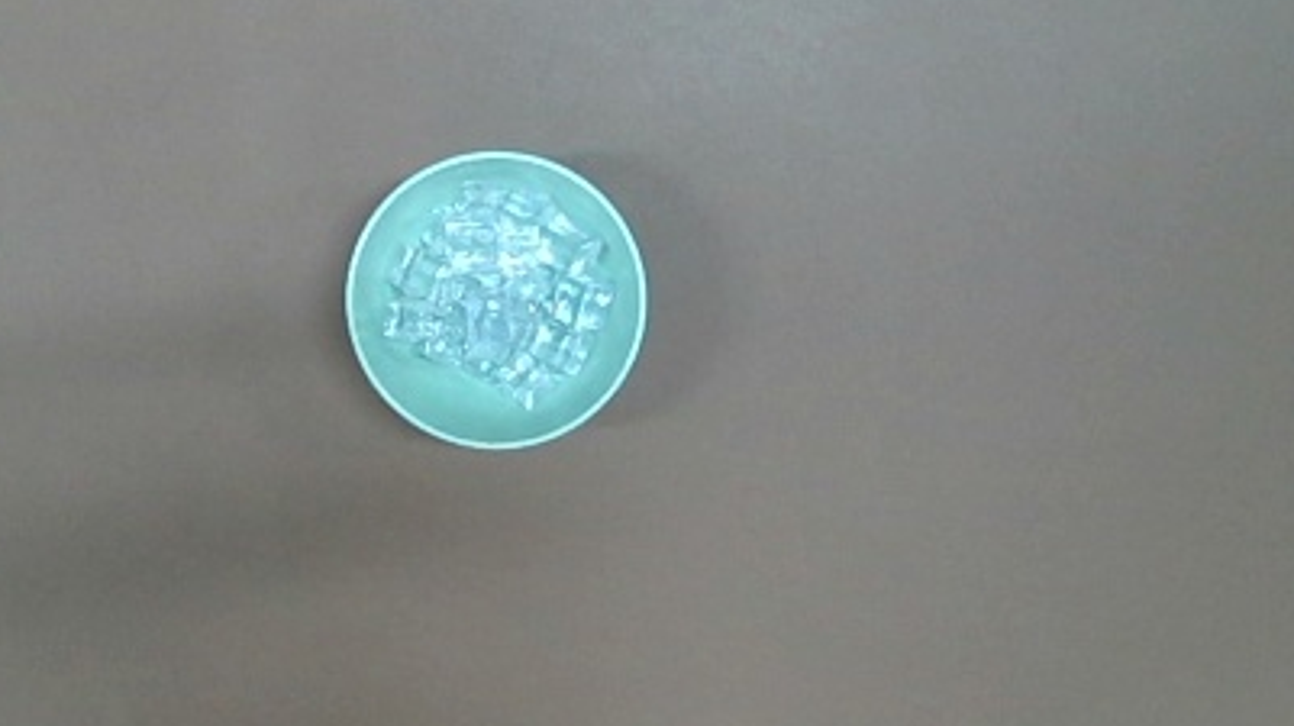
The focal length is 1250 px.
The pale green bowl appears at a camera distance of 58.9 cm.
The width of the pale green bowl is 13.5 cm.
